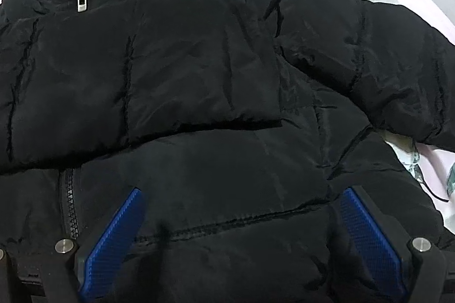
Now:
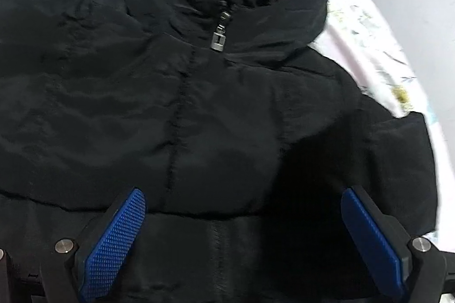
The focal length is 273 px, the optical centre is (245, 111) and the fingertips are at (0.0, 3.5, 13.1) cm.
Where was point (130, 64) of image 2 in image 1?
out of view
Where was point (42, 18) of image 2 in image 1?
out of view
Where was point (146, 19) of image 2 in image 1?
[19, 18]
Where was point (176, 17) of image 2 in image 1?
[39, 2]
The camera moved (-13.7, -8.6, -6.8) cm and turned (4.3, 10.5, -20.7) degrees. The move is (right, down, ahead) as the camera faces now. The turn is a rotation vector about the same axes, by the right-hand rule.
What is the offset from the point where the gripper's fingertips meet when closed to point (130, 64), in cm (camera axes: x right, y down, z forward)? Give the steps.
In image 1: out of view, so can't triangulate
Depth ≈ 18.9 cm
Right of the camera ≈ -8.5 cm
Down from the camera ≈ -3.5 cm
From the fingertips = (right, down, depth) − fingertips = (-8.5, -3.5, 18.9) − (0.0, 3.5, 13.1) = (-8.5, -7.0, 5.8) cm
Is that point where the fingertips would close? no
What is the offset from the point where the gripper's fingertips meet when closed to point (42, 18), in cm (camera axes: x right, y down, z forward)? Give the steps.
In image 1: out of view, so can't triangulate
Depth ≈ 14.9 cm
Right of the camera ≈ -14.7 cm
Down from the camera ≈ -6.8 cm
From the fingertips = (right, down, depth) − fingertips = (-14.7, -6.8, 14.9) − (0.0, 3.5, 13.1) = (-14.7, -10.3, 1.8) cm
Is that point where the fingertips would close? no
